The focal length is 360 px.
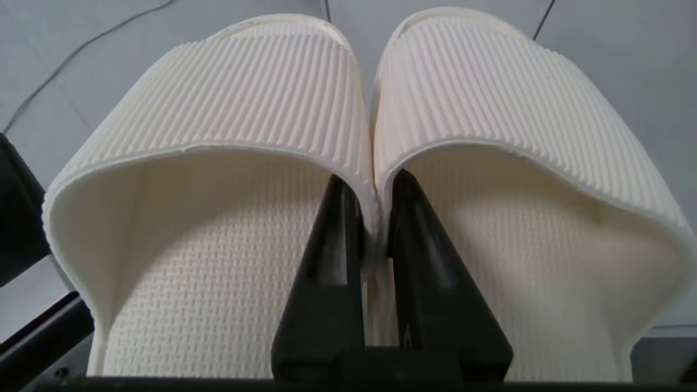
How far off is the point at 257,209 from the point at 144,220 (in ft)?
0.137

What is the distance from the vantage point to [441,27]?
0.506 feet

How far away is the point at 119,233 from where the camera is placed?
4.94 inches

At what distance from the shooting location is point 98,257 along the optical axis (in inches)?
4.73

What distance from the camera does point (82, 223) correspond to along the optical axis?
112 millimetres

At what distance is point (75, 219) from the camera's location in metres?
0.110

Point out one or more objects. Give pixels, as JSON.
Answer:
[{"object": "white slippers", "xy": [218, 163]}]

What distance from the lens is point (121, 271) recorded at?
0.124 meters

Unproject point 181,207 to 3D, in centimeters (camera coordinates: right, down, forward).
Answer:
(-5.9, 0.5, 12.5)

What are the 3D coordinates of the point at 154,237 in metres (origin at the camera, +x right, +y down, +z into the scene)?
(-0.068, 0.015, 0.125)

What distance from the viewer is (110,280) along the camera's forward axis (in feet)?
0.402

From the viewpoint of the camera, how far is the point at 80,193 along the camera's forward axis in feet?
0.349
